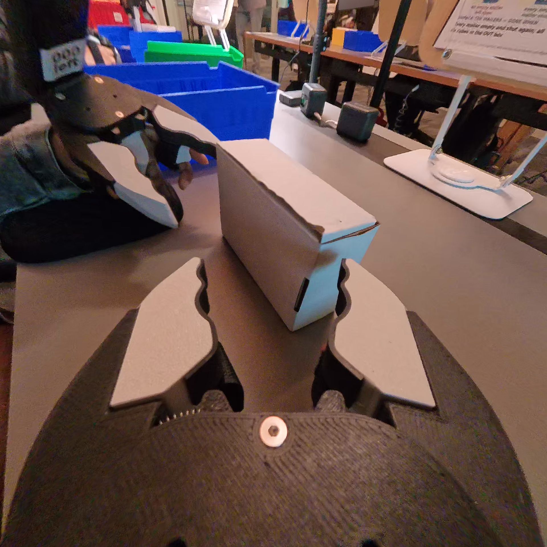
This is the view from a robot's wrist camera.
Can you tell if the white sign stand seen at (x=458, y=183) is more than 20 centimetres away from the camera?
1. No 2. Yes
2.
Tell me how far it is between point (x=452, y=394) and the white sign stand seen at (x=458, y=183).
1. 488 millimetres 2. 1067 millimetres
1.
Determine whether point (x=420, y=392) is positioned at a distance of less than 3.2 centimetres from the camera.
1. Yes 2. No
2.
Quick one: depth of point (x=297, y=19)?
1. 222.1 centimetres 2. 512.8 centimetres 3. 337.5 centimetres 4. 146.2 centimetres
1.
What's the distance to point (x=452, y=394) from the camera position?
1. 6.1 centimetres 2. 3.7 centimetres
1.
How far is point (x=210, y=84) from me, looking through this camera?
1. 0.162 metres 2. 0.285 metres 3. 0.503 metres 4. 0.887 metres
3.
